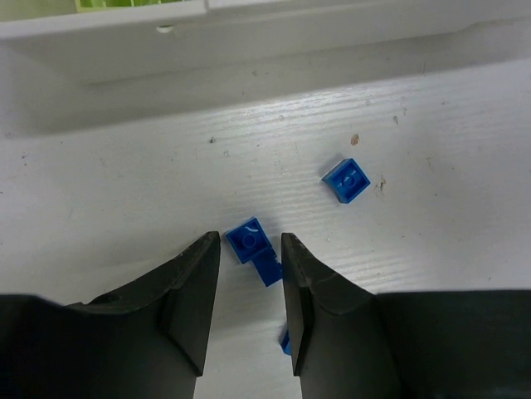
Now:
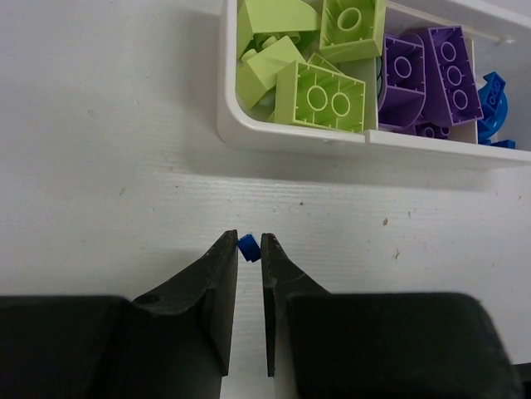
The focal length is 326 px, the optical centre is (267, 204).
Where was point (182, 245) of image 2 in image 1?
[51, 231]
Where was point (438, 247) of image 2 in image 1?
[453, 159]
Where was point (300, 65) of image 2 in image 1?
out of view
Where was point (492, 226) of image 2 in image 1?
out of view
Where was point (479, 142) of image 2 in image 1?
out of view
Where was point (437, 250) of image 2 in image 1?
[452, 164]
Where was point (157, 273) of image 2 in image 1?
[28, 272]
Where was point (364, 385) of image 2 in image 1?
on the gripper
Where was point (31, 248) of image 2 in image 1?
out of view
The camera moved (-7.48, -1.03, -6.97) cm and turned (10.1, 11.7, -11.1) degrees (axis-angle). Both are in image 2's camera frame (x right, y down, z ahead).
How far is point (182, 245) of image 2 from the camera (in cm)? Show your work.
Match in image 1: (51, 231)
Lens distortion: small
With the camera's turn undone = (51, 231) rotated by (-10.1, -11.7, 11.1) degrees = (-76, 242)
Disparity in x = -76 - 182 = -258 px
Pixels from centre = -76 - 267 = -343 px
Depth = (focal length · move right - pixels from centre · move ahead) / disparity = (326 · (-7.48) - (-343) · (-6.97)) / (-258) = (-2438.48 - 2390.71) / (-258) = -4829.19 / (-258) = 18.7 cm
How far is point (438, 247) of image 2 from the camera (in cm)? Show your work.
Match in image 1: (453, 159)
Lens distortion: small
With the camera's turn undone = (453, 159) rotated by (-10.1, -11.7, 11.1) degrees = (373, 245)
Disparity in x = 373 - 438 = -65 px
Pixels from centre = 373 - 267 = 106 px
Depth = (focal length · move right - pixels from centre · move ahead) / disparity = (326 · (-7.48) - 106 · (-6.97)) / (-65) = (-2438.48 - (-738.82)) / (-65) = -1699.66 / (-65) = 26.1 cm
